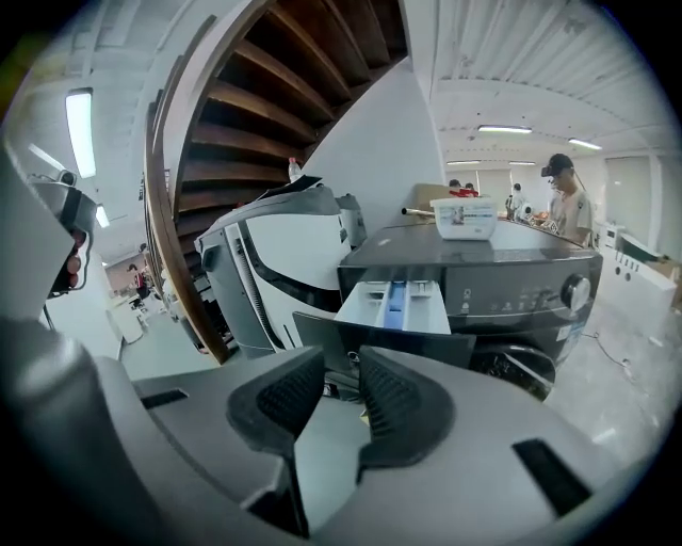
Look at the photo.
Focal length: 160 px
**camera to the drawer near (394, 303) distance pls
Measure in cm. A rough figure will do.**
26 cm

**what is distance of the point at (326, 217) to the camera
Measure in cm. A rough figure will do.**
57 cm

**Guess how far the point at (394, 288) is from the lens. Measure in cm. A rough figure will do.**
29 cm

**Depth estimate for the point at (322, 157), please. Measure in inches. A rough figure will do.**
58 in

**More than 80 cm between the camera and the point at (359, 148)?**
yes

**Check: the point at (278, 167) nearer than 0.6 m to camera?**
no

